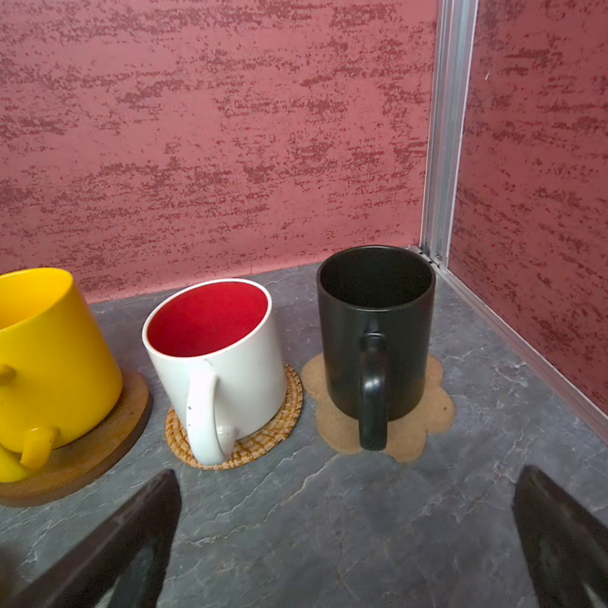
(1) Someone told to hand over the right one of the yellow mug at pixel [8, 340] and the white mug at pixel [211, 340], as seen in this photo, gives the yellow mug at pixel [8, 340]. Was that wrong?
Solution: Yes.
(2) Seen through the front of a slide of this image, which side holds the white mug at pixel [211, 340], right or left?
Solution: Left.
